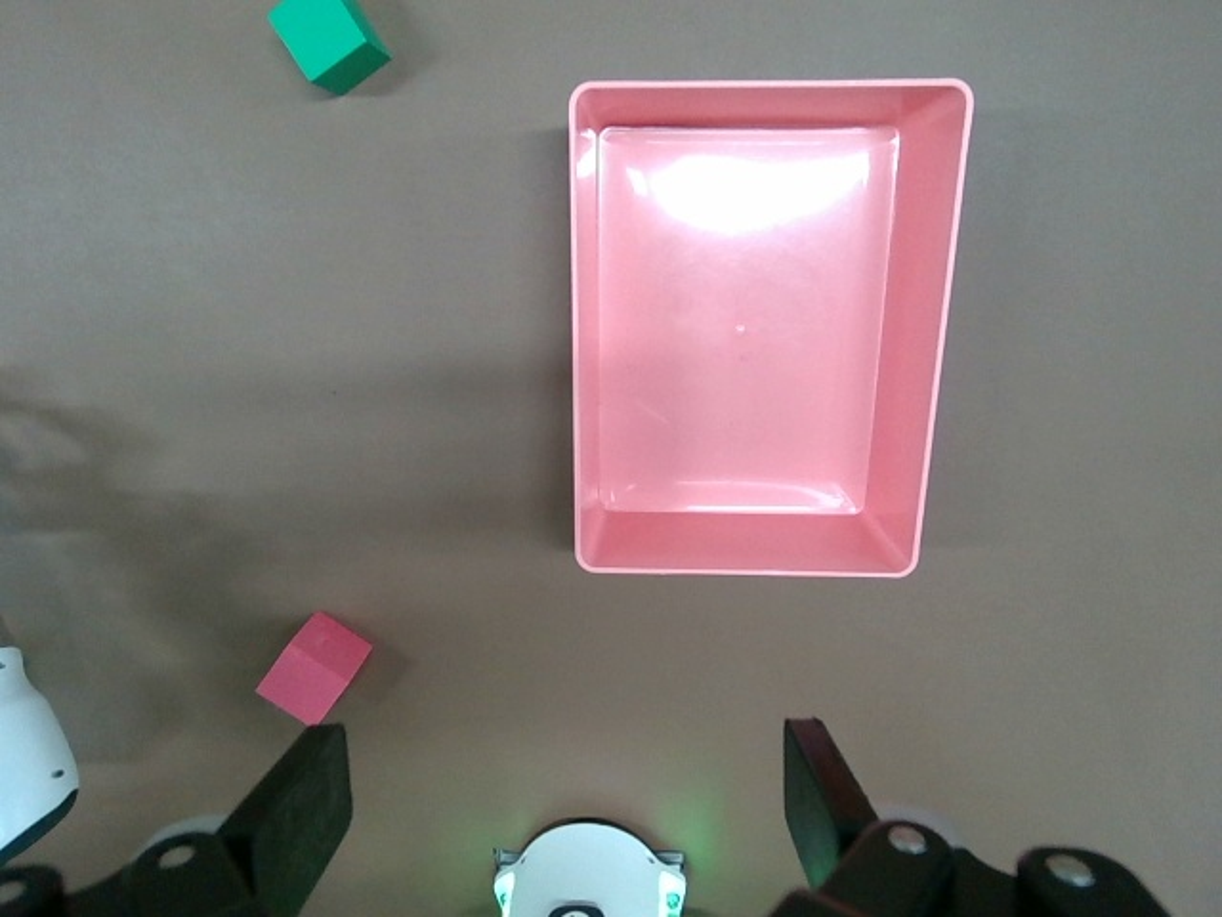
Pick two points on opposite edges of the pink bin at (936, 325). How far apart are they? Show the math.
Real span ≈ 32.4 cm
Edge pixels: (770, 83), (770, 574)
Apparent span = 574 − 83 = 491 px
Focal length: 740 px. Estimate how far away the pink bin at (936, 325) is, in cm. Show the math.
Distance from the camera = focal length × real span / apparent span = 740 × 32.4 / 491 = 48.8 cm
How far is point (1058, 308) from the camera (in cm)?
55.7
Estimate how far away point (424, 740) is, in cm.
70.0
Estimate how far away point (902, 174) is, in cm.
52.4
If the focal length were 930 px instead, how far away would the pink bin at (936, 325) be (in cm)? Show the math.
Distance from the camera = focal length × real span / apparent span = 930 × 32.4 / 491 = 61.4 cm
